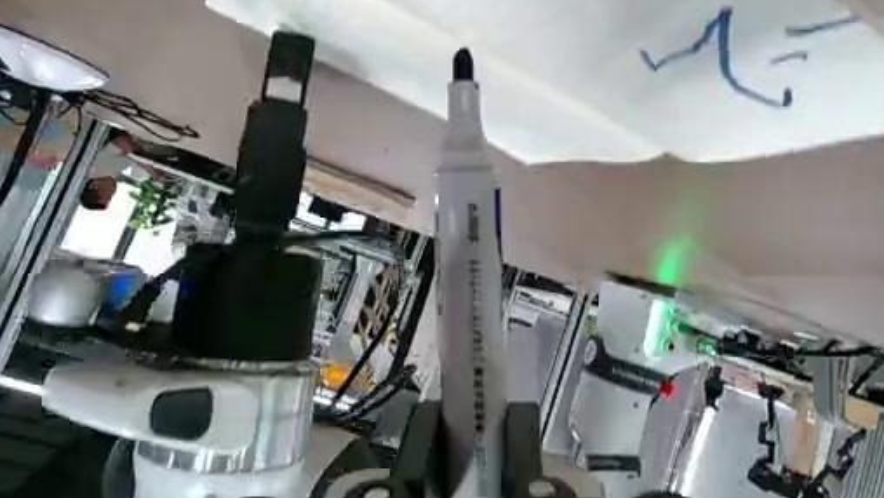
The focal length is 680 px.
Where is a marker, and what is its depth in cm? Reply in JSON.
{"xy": [470, 333], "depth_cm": 13.8}
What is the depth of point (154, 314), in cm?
34.3
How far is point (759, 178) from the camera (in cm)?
34.1
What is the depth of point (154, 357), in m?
0.321
